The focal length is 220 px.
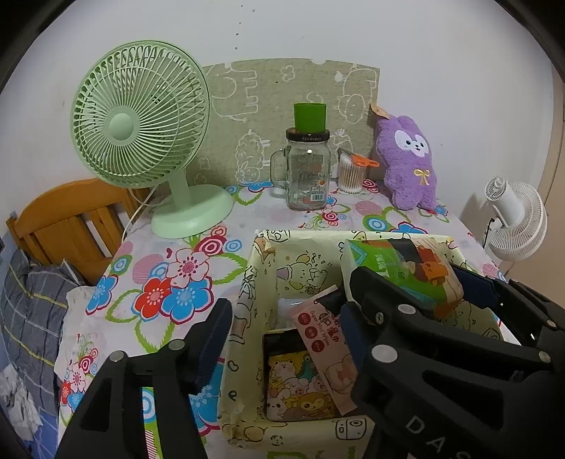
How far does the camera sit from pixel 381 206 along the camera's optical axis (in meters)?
0.399

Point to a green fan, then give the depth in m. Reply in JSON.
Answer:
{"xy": [141, 123], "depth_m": 0.181}

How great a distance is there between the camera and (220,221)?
372 mm

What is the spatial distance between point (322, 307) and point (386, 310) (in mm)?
74

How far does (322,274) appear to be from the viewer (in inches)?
8.04

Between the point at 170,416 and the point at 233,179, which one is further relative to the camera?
the point at 233,179

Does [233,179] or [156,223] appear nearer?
[156,223]

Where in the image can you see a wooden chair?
(71,219)

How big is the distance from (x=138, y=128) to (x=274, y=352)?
0.898 ft

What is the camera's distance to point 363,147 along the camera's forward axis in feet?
1.486

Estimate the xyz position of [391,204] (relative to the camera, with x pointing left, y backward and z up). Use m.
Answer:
(-0.221, -0.406, 0.087)

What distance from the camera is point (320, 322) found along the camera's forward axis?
0.469ft

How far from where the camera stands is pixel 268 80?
1.126 feet

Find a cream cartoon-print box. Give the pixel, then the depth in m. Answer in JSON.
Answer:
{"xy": [254, 282], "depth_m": 0.152}

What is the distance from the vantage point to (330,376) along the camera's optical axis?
12.8cm

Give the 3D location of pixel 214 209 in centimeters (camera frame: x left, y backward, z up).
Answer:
(12.7, -37.6, 6.7)

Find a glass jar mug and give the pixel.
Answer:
(307,169)

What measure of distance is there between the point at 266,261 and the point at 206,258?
0.159 metres

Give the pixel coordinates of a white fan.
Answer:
(515, 219)

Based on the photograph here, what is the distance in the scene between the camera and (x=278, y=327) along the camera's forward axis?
0.691 ft

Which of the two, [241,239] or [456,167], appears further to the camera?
[456,167]

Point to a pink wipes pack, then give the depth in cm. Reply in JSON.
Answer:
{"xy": [325, 349], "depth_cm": 13.4}

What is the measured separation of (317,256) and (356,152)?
1.257ft
